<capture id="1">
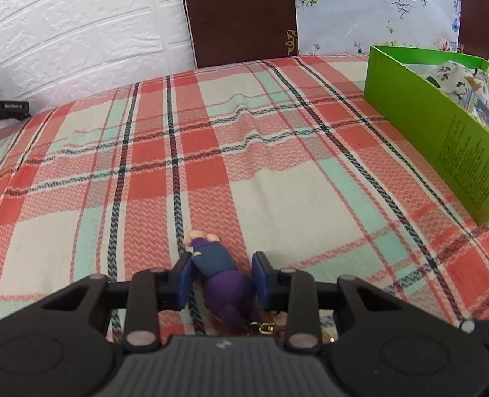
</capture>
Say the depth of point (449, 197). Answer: 0.19 metres
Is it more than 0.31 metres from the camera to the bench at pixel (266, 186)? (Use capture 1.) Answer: no
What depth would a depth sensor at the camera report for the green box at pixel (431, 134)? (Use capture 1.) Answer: 0.21 metres
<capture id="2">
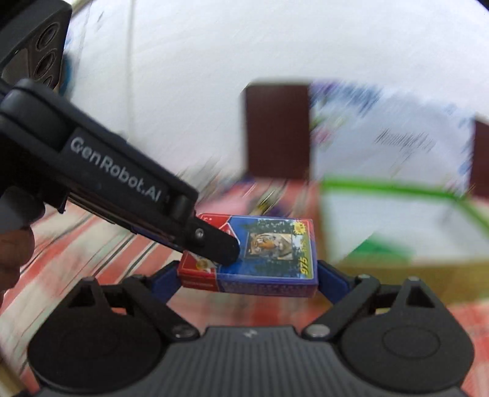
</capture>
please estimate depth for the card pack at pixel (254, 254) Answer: 0.12 metres
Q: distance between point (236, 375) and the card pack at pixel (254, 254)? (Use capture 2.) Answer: 0.08 metres
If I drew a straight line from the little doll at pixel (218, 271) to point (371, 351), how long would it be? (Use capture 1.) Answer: 0.09 metres
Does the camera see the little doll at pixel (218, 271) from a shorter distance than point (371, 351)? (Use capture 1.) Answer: no
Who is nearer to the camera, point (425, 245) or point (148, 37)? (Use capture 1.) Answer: point (425, 245)
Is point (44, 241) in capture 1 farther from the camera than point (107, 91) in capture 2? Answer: no
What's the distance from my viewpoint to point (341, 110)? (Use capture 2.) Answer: 0.46 metres
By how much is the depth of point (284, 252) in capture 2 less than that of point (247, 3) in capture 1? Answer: 0.22 metres
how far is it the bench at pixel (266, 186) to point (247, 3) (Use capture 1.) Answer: 0.32 metres
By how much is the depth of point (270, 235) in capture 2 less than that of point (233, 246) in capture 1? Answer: 0.05 metres
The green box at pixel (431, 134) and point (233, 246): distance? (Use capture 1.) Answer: 0.20 metres
